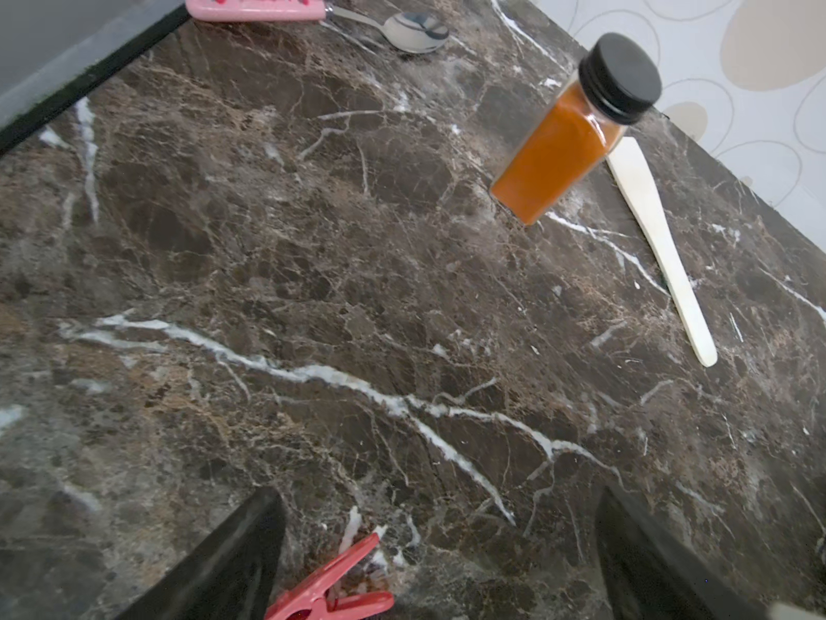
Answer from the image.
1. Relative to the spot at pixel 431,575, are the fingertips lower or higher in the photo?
higher
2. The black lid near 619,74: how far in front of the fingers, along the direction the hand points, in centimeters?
13.8 cm
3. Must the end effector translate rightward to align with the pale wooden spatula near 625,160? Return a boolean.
true
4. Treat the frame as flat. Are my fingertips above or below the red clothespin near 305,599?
above
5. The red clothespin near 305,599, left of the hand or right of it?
left
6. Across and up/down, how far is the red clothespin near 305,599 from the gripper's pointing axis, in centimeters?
left: 5.5 cm, then down: 7.9 cm
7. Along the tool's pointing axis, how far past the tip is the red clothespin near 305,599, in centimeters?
1.6 cm
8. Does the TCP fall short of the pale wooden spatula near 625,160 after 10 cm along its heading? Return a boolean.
true
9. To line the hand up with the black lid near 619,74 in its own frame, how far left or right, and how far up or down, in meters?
right: 0.089 m, then up: 0.107 m
